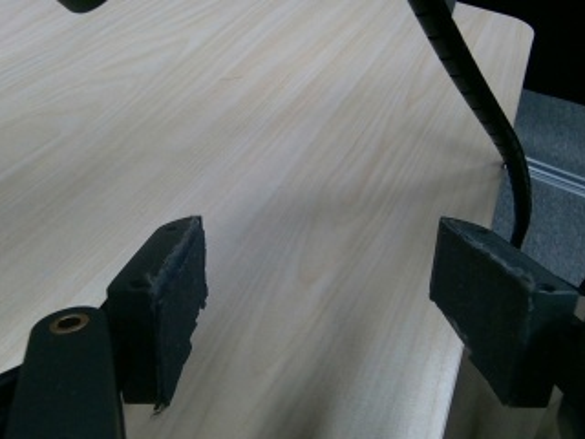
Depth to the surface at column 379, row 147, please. The camera is 0.237 m from the surface at column 379, row 147.
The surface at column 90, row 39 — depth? 0.283 m.
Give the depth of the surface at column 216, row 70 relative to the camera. Its depth is about 0.272 m.
